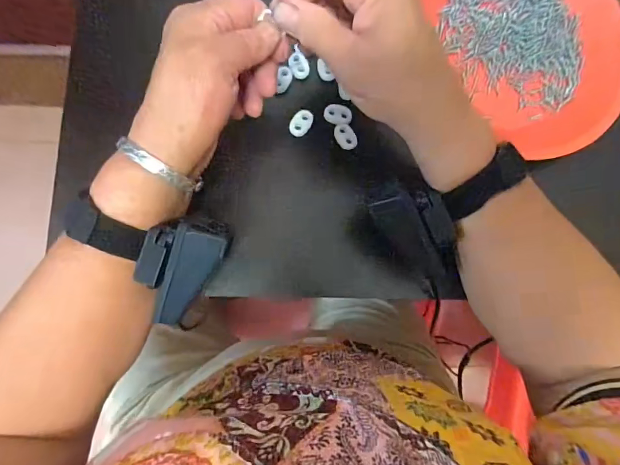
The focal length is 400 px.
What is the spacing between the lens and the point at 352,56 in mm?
233

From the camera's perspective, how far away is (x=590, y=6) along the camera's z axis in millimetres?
341

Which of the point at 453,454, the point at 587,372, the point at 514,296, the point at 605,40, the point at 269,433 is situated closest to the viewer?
the point at 453,454

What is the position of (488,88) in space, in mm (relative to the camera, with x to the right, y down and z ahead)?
(152, -122, 339)

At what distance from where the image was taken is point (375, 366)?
0.320 metres

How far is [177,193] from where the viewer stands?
0.787 ft

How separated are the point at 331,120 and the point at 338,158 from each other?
0.104 ft

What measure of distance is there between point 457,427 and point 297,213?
0.200 metres

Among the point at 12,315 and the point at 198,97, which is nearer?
the point at 198,97

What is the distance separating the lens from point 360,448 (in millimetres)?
210

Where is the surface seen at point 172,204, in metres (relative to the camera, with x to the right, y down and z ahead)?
(-0.084, -0.017, 0.242)

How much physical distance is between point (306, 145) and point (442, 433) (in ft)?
0.761

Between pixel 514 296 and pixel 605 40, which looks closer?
pixel 514 296

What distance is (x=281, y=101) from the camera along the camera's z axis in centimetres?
33.1

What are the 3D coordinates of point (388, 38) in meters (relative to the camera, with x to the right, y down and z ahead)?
(0.044, -0.109, 0.224)

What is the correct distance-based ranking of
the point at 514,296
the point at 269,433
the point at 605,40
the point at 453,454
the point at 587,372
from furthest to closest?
the point at 605,40 → the point at 514,296 → the point at 587,372 → the point at 269,433 → the point at 453,454

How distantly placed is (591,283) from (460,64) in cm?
20.0

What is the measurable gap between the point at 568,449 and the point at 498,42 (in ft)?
1.009

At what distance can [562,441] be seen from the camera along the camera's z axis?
0.222 m

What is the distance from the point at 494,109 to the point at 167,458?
13.54 inches

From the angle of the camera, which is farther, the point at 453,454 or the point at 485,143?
the point at 485,143

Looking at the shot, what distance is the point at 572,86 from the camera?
33.8cm

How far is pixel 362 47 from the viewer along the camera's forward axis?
0.754 ft
